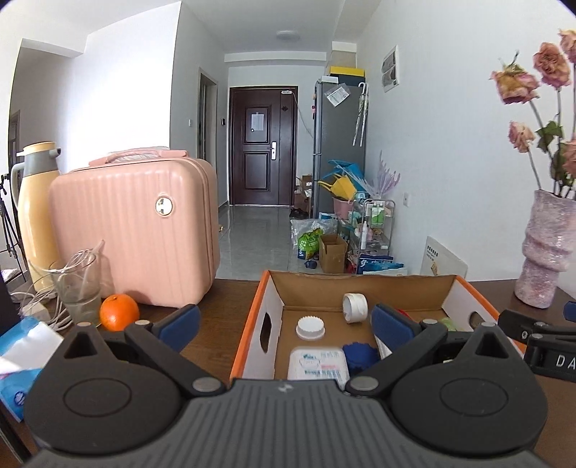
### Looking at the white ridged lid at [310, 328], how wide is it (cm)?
4.0 centimeters

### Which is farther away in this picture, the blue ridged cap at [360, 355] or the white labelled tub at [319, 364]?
the blue ridged cap

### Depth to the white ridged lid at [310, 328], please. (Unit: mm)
354 millimeters

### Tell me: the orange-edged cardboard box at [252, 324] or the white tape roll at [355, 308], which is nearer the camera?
the orange-edged cardboard box

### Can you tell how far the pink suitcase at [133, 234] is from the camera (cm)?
34.8 centimeters

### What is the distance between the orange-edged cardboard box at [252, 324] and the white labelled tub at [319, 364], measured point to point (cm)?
8.2 centimeters

